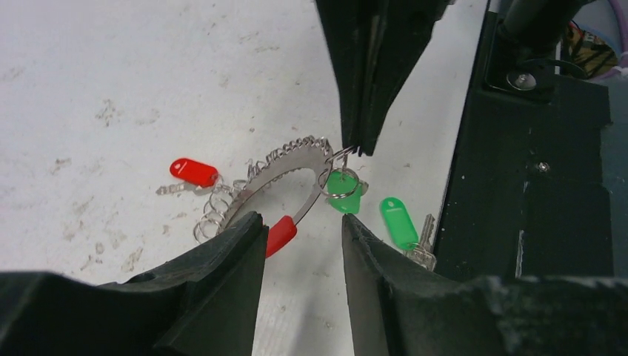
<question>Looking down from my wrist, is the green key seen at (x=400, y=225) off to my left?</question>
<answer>no</answer>
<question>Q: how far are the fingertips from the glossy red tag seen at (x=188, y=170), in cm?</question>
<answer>18.5 cm</answer>
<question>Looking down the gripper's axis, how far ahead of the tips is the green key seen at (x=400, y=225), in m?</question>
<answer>0.061 m</answer>
